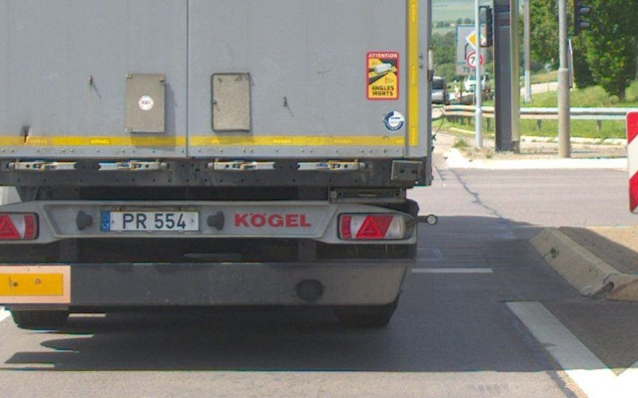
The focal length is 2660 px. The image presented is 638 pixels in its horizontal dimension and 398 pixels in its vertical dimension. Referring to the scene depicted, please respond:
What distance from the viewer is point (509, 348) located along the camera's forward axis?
1555cm

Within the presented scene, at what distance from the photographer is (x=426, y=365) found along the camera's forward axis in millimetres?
13790

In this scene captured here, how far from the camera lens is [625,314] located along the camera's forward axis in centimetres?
1794

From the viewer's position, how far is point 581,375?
14118 millimetres

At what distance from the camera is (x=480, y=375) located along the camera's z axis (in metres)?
14.2

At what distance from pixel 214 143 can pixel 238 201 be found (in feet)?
10.8

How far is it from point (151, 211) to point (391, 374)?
3.48 m

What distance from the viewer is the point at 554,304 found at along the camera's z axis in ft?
60.9

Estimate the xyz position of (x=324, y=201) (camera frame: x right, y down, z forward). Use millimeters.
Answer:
(31, 18, 16003)

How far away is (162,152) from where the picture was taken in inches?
527

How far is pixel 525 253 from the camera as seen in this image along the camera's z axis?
2394 cm

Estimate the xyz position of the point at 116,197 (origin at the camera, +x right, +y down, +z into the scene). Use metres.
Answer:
(-1.21, -0.01, 15.89)

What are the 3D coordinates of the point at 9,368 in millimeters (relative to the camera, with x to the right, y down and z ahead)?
(-1627, 888, 14014)

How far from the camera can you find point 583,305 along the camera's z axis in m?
19.3
